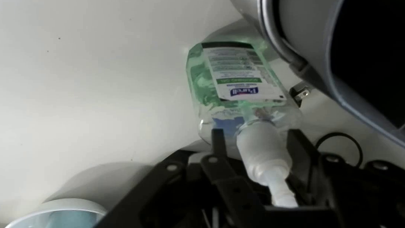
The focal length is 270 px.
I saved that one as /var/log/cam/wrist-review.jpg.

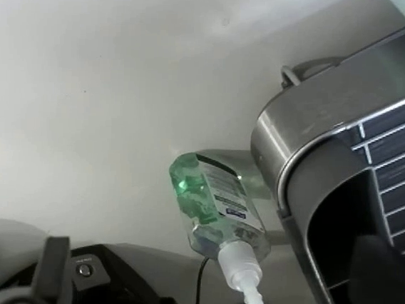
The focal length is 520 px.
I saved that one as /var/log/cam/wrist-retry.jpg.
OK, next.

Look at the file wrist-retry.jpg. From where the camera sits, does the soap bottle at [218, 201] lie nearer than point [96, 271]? yes
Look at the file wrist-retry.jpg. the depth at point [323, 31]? That's 453 millimeters.
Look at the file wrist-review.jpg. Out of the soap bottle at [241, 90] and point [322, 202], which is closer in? That would be point [322, 202].
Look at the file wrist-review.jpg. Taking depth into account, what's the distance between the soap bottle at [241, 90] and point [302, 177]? The distance is about 70 millimeters.
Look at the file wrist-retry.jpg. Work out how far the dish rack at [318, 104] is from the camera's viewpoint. Roughly 373 millimeters from the viewpoint.
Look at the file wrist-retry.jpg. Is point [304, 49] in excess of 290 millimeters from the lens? yes
